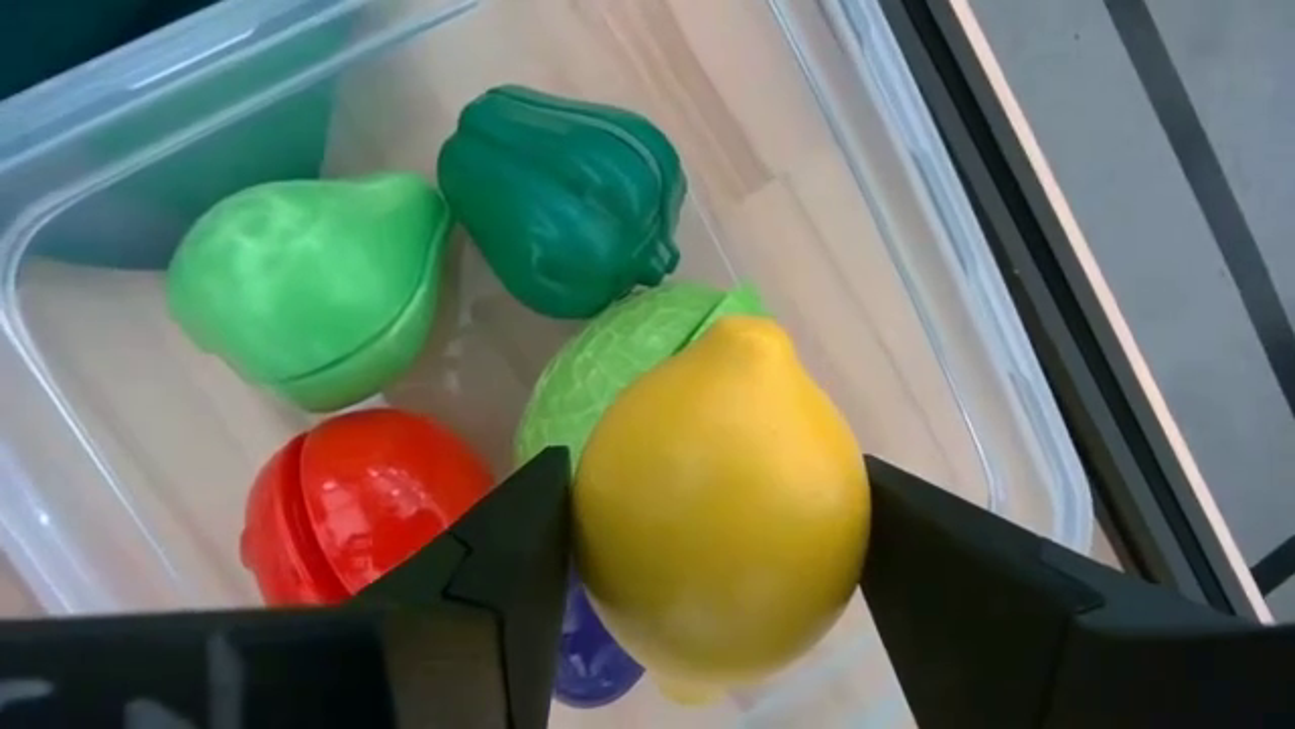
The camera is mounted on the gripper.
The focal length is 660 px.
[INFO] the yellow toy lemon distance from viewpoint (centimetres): 8.5
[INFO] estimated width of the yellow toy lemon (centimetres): 4.5
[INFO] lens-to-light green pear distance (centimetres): 12.7
